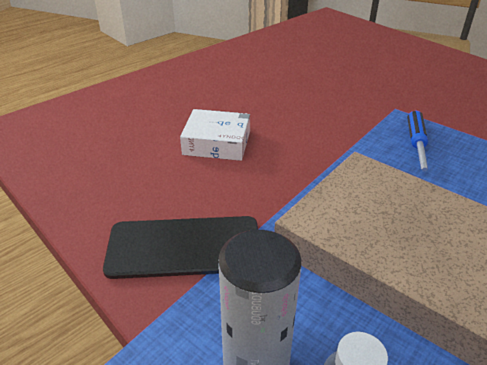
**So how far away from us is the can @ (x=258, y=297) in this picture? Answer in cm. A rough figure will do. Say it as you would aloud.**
twenty-eight centimetres

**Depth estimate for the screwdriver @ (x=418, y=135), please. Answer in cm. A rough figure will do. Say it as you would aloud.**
sixty-one centimetres

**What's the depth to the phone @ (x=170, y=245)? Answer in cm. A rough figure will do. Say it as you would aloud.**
forty-seven centimetres

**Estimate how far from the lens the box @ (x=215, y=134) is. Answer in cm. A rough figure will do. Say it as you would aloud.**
sixty centimetres

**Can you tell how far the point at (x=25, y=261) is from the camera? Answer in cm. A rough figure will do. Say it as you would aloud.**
one hundred fifty-nine centimetres

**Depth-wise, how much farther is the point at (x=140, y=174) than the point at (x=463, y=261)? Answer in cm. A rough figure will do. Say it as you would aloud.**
sixteen centimetres

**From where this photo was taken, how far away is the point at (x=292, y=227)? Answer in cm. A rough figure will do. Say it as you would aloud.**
forty-five centimetres

